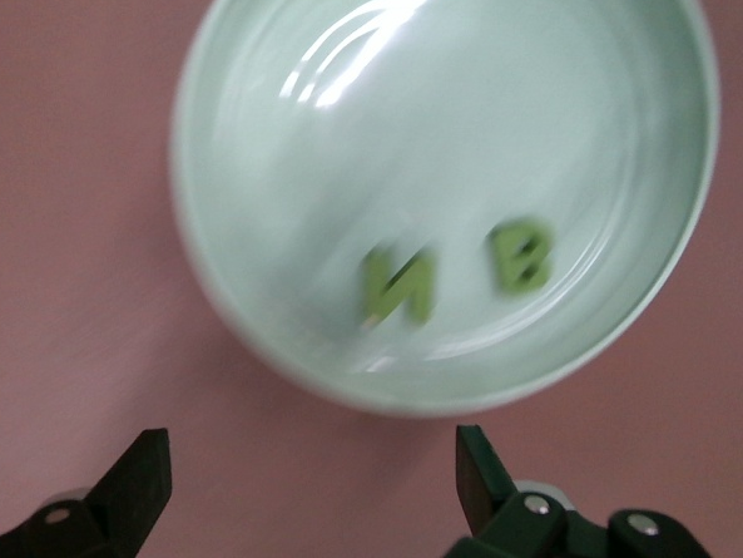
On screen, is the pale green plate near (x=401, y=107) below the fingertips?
no
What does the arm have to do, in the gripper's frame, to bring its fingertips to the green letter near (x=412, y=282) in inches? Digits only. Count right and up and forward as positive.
[1.6, 1.7, 2.0]
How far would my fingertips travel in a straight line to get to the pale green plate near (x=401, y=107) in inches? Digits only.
5.0
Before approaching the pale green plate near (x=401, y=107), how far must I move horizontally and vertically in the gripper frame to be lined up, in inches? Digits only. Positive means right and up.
[1.3, 4.6]
